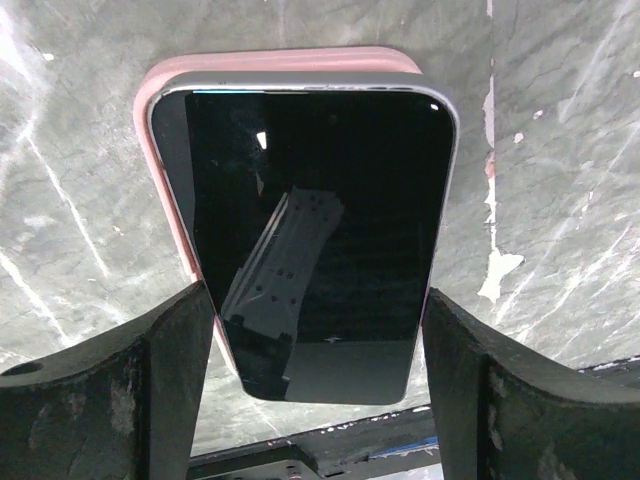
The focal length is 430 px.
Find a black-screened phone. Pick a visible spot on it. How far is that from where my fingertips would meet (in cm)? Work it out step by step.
Where the fingertips would meet: pixel (321, 293), depth ≈ 14.9 cm
Black-screened phone: pixel (316, 219), depth ≈ 11.6 cm
Ahead = object depth - fingertip depth = 11.6 - 14.9 = -3.3 cm
Right of the fingertips ≈ 0.0 cm
Down from the fingertips ≈ -2.4 cm
Straight-line distance = √(ahead² + right² + down²) = √((-3.3)² + 0.0² + (-2.4)²) = 4.1 cm
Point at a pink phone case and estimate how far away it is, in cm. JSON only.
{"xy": [275, 59], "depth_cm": 10.5}
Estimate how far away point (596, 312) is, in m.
0.22
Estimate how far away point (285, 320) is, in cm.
14.6
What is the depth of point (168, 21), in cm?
10.0
